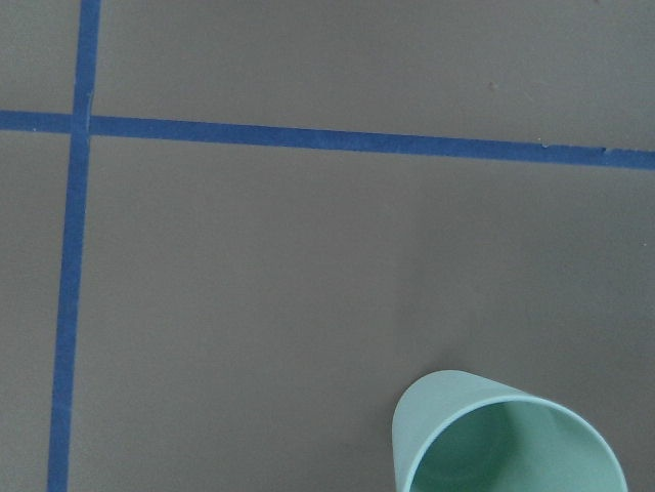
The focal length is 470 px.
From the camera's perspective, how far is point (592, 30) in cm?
24.6

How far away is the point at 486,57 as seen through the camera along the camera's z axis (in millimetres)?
244

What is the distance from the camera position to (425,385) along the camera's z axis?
0.222 meters

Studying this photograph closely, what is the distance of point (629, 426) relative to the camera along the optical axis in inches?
9.58

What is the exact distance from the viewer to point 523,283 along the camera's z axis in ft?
0.798

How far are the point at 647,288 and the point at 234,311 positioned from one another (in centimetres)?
21.2

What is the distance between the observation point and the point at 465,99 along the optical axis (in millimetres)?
244

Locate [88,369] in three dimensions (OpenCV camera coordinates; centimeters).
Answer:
(-12.0, 6.1, 23.9)

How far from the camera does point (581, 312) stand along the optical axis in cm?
24.4

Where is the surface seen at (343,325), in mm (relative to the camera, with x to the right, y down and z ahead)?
(8, 39, 241)

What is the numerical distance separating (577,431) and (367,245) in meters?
0.120

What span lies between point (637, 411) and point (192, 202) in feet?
0.826

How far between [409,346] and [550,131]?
13.2 cm

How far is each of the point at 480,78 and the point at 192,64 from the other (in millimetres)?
147

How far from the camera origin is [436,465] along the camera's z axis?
238 millimetres

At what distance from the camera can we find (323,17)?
0.243 meters

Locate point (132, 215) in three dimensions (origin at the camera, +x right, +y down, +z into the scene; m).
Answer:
(-0.099, -0.016, 0.240)

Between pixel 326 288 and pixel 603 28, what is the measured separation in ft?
0.647
